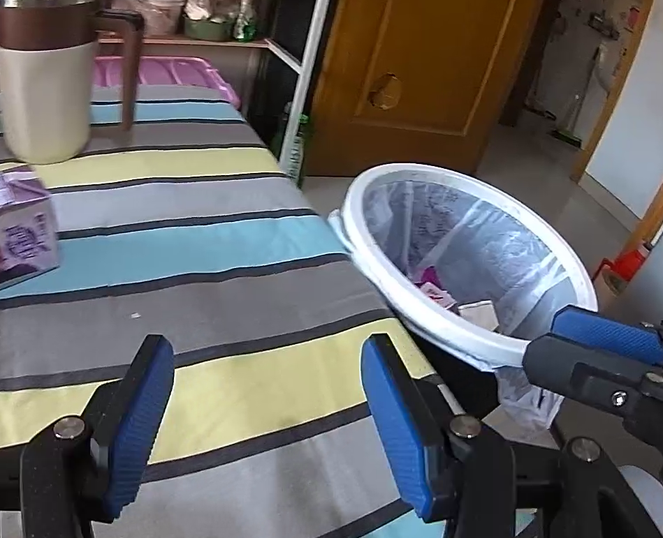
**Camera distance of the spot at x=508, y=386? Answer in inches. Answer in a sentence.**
The range from the camera to the spot at x=508, y=386 is 11.2 in.

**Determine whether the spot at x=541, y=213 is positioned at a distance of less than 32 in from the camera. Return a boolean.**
false

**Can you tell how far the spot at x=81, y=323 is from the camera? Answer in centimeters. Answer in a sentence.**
The spot at x=81, y=323 has a depth from the camera of 18.8 cm.

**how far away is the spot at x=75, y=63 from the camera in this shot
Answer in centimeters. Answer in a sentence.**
The spot at x=75, y=63 lies at roughly 23.6 cm from the camera.

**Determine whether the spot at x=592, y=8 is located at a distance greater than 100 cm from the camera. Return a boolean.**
true

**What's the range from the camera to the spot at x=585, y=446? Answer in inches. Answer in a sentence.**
From the lens, the spot at x=585, y=446 is about 2.9 in away.

